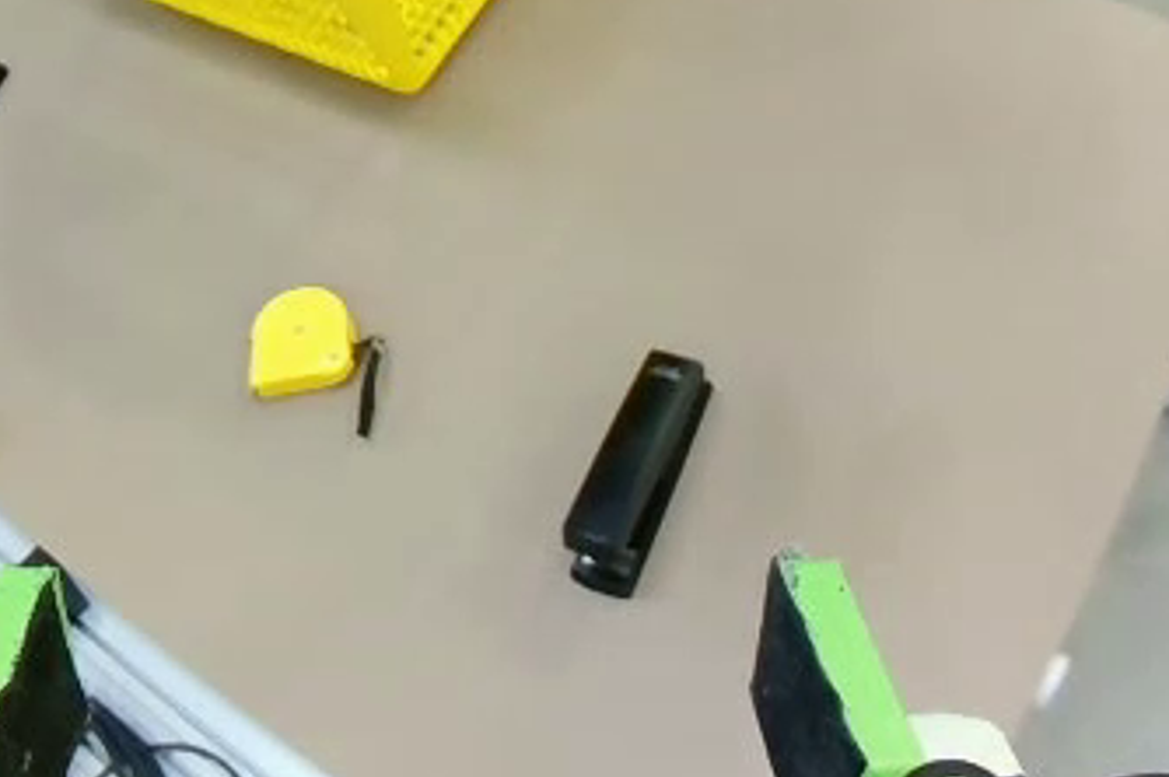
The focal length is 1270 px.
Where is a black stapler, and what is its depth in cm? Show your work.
Location: (617, 512)
Edge pixels: (587, 587), (678, 359)
Size in the image = √((678 - 587)² + (587 - 359)²) = 245 px
Real size ≈ 11.9 cm
Depth = focal length · real size / size in the image = 1270 · 11.9 / 245 = 61.7 cm
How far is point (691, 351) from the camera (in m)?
0.650
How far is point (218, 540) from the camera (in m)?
0.677
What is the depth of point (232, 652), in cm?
63.8
